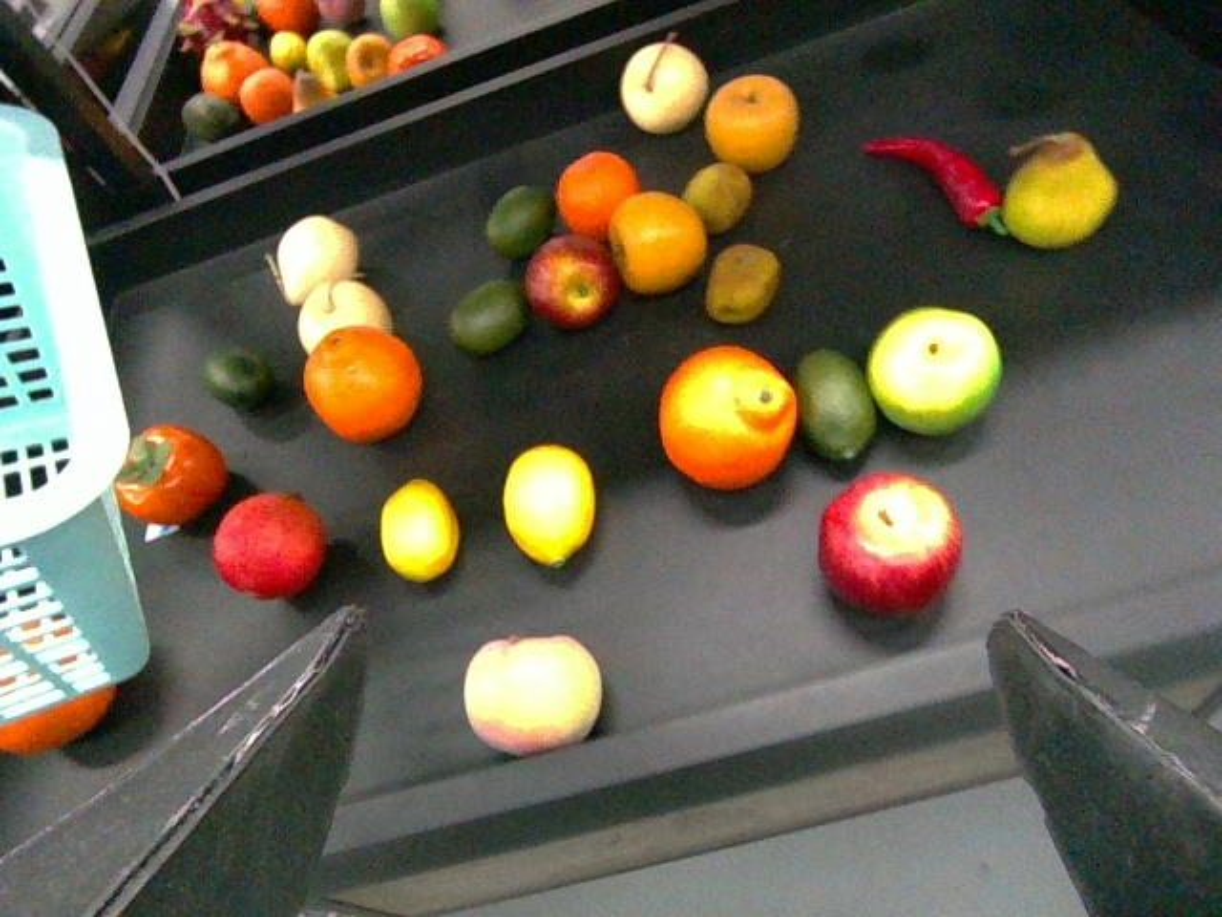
(1) I'm about to grab the smaller yellow oval fruit at pixel <419, 530>. How wide is it? Reply in plain English.
Solution: To fit around the smaller yellow oval fruit at pixel <419, 530>, the fingers should spread 0.061 m.
(2) Give me the depth of the pear at pixel <1060, 190>. Reply in plain English.
Solution: Looking through the camera, the pear at pixel <1060, 190> is about 0.554 m away.
(3) Tell me if the red apple at pixel <886, 537> would slide into a 0.1 m opening without touching the sides. (Y/N)
Solution: Y
(4) Which is further off, the smaller yellow oval fruit at pixel <419, 530> or the black shelf at pixel <1072, 478>? Reply in plain English.
Solution: Depth comparison of the smaller yellow oval fruit at pixel <419, 530> and the black shelf at pixel <1072, 478>: the farther is the smaller yellow oval fruit.
(5) How wide is the lemon at pixel <550, 503> from the gripper's point of view? Reply in plain English.
Solution: From the image, the width of the lemon at pixel <550, 503> is estimated at 0.066 m.
(6) Need to know the nearer one: the red chilli at pixel <965, 182> or the peach at pixel <535, 690>. Reply in plain English.
Solution: From the camera's viewpoint, the closer of the red chilli at pixel <965, 182> and the peach at pixel <535, 690> is the peach.
